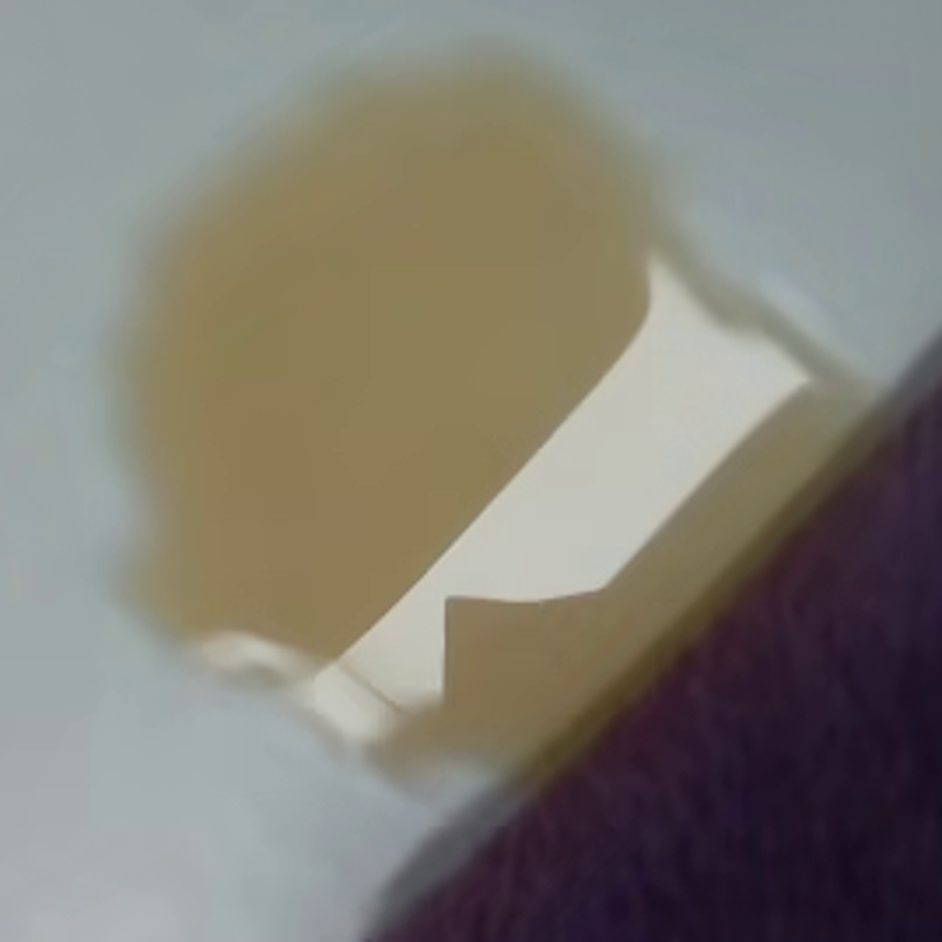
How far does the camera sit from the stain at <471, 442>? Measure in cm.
15.1 centimeters.

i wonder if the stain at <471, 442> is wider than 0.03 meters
Yes.

